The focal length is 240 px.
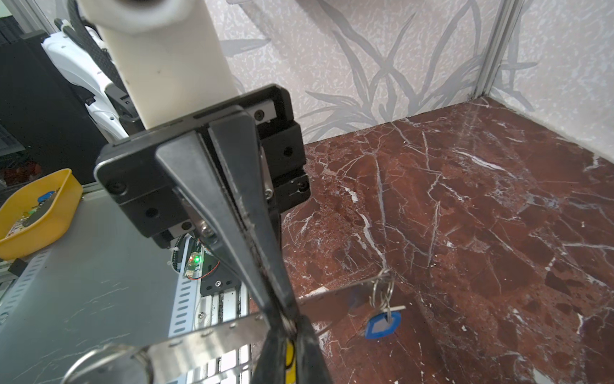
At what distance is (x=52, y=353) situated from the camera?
0.36 metres

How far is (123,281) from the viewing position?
0.44 meters

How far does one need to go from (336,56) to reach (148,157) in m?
0.61

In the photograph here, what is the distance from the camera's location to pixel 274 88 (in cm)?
13.6

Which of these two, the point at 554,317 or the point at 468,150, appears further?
the point at 468,150

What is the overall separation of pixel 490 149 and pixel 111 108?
0.70m

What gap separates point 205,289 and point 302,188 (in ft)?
1.13

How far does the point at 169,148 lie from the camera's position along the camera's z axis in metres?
0.10

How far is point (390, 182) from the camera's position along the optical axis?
1.751 ft

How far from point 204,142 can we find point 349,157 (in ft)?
1.75

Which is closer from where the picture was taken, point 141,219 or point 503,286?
point 141,219

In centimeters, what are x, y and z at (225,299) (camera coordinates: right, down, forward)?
(-13.8, 16.9, 39.6)

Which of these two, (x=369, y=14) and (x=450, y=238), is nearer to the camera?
(x=450, y=238)

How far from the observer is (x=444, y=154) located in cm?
57.3

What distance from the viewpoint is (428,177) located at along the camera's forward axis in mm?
531

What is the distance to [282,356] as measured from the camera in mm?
73

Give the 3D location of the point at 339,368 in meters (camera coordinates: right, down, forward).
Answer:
(0.041, 0.215, 0.320)
